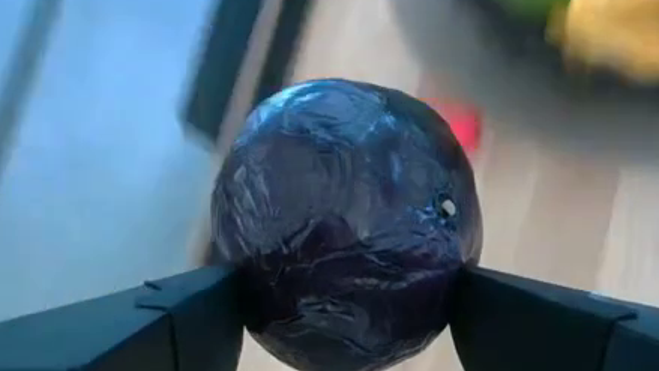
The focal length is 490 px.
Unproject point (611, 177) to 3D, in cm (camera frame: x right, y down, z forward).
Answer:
(18.4, -0.5, 32.4)

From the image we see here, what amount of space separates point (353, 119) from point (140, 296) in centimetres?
5.5

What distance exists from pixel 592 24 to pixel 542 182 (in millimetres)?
103

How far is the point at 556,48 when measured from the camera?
13.74 inches

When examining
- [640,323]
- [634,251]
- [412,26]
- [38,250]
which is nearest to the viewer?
[640,323]

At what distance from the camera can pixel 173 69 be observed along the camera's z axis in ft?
4.604

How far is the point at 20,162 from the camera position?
1442 millimetres

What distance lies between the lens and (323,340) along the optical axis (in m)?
0.101

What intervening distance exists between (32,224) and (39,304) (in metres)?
0.236

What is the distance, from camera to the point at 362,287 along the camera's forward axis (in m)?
0.098

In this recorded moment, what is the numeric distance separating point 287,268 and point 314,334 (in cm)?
1.5

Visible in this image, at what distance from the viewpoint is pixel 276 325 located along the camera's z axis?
0.102 metres

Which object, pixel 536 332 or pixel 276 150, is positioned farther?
pixel 276 150

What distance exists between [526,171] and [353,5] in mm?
189

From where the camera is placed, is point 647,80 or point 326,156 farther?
point 647,80

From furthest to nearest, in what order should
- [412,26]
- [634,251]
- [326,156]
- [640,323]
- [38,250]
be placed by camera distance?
[38,250]
[412,26]
[634,251]
[326,156]
[640,323]

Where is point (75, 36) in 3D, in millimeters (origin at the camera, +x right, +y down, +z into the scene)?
(-810, -473, 1526)

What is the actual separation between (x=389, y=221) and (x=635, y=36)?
0.846 ft

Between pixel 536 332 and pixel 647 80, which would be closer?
pixel 536 332

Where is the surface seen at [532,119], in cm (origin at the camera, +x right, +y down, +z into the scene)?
(14.0, -4.6, 34.4)

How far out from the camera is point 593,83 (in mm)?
340

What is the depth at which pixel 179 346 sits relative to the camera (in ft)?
0.226

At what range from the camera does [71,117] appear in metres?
1.444
